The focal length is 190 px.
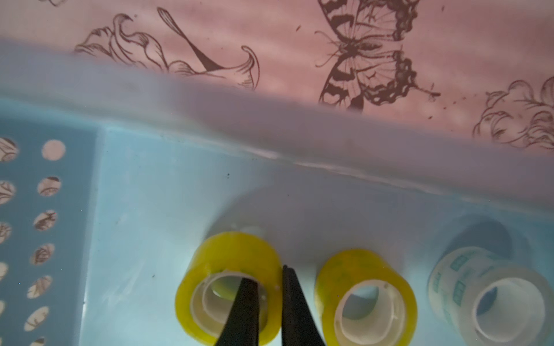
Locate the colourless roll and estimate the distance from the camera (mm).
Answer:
[485,269], 95 mm

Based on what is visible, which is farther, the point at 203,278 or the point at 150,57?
the point at 150,57

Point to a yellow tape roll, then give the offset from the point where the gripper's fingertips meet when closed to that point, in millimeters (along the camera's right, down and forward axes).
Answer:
[231,254], offset (-18, -17, -12)

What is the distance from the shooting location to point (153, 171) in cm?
10.5

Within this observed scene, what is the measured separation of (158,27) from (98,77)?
42 mm

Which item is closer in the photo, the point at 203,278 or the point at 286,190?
the point at 203,278

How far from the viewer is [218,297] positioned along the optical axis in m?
0.097

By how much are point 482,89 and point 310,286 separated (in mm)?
136

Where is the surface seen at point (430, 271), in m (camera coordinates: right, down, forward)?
(0.088, 0.053, 0.108)

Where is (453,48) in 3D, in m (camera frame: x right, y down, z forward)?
(0.096, -0.060, 0.103)

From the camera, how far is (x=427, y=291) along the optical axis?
0.110m

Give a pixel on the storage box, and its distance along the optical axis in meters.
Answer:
[143, 210], 0.107 meters

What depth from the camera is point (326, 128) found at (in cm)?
10.6

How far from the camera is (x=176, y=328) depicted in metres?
0.113

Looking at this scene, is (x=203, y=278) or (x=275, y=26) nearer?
(x=203, y=278)

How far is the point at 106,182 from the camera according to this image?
106 mm

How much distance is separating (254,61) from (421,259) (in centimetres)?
13.7

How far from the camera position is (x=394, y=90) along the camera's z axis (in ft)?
0.342

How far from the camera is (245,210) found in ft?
0.350
